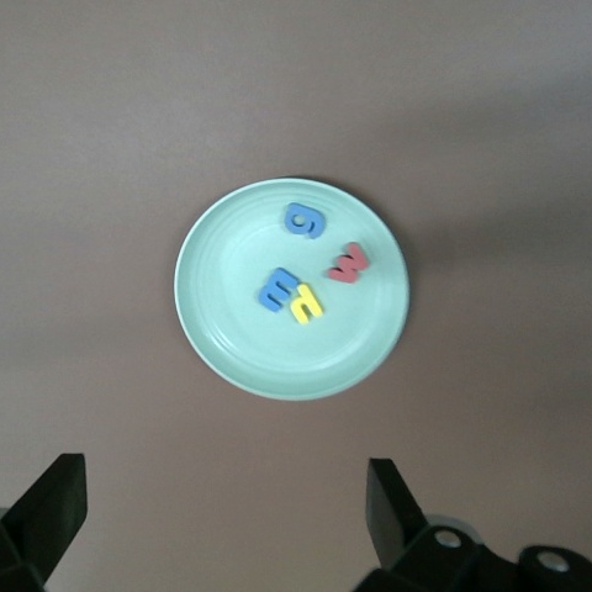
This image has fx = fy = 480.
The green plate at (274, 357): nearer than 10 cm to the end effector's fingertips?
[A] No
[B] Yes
A
